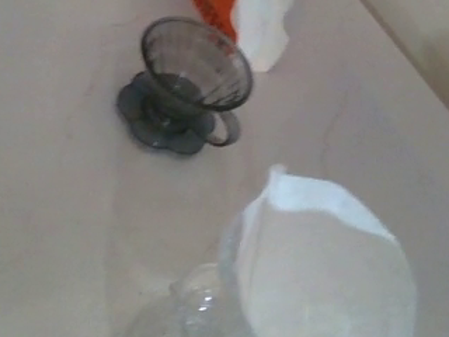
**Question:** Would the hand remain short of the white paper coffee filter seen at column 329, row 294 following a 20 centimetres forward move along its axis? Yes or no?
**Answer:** No.

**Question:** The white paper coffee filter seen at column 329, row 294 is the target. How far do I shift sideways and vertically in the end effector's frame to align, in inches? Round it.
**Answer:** Right: 2 inches, then down: 5 inches.

